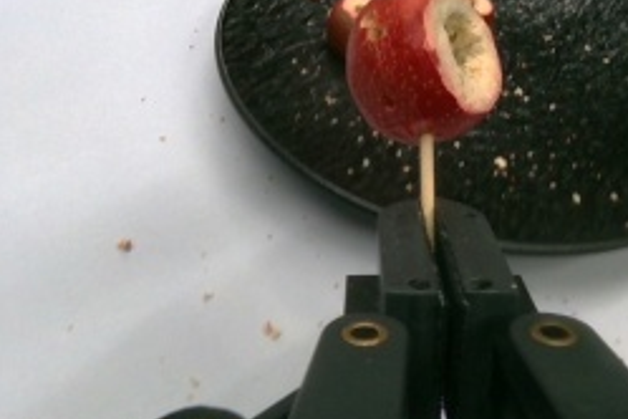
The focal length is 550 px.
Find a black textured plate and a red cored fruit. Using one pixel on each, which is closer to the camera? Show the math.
Black textured plate: at (596, 162), depth ≈ 20.4 cm
Red cored fruit: at (419, 61), depth ≈ 8.2 cm
Compare the depths: 8.2 < 20.4
Closer: red cored fruit
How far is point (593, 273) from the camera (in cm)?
18.6
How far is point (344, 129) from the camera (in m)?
0.194
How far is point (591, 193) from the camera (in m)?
0.188
